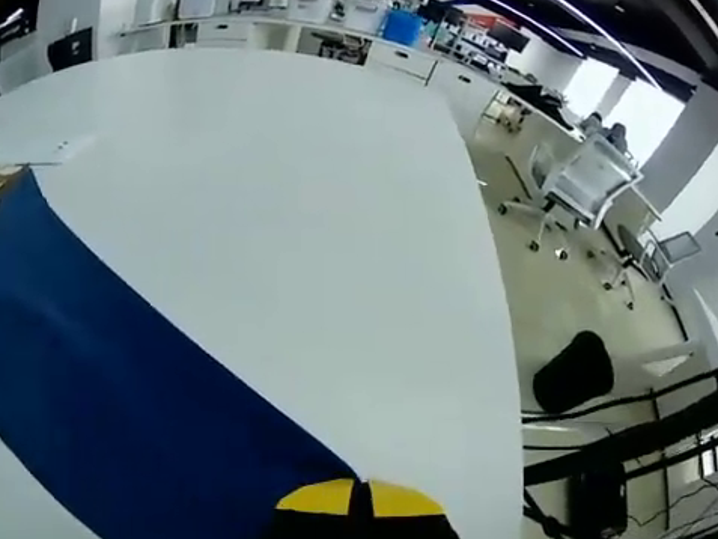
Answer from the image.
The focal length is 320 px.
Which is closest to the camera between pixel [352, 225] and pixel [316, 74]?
pixel [352, 225]
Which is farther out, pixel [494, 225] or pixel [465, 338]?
pixel [494, 225]
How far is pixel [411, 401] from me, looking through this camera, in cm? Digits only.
14.9
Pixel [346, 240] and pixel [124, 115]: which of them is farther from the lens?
pixel [124, 115]
